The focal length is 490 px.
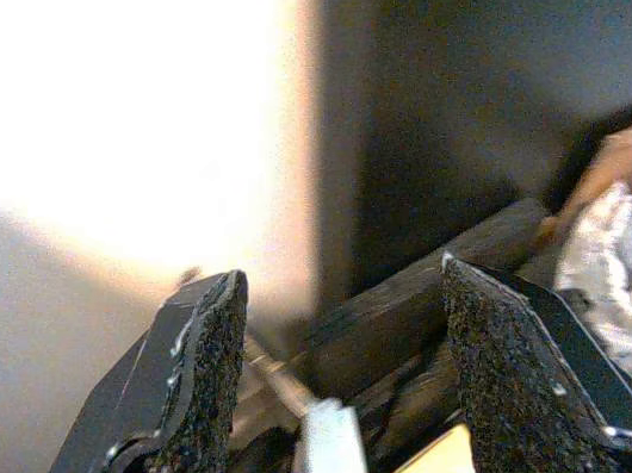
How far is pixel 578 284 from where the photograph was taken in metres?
0.471

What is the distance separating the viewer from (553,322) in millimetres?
74

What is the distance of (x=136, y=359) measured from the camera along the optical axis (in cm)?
7.0

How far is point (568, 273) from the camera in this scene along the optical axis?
47.6cm

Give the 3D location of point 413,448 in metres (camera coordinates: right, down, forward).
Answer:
(0.087, 0.191, 0.439)

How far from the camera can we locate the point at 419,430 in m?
0.439

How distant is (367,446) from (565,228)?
27.9 cm

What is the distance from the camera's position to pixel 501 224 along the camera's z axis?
435mm

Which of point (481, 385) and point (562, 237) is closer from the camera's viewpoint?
point (481, 385)

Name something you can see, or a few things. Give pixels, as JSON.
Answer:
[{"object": "white wall", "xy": [92, 130]}]

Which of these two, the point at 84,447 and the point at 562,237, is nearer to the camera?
the point at 84,447

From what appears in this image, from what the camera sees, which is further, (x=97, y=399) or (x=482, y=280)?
(x=482, y=280)

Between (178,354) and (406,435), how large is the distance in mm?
410

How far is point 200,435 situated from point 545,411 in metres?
0.049

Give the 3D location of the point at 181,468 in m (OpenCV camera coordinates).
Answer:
(-0.018, 0.032, 0.066)

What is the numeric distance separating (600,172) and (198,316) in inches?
18.50

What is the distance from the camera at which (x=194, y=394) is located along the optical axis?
0.231 ft

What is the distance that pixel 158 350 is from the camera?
2.82 inches
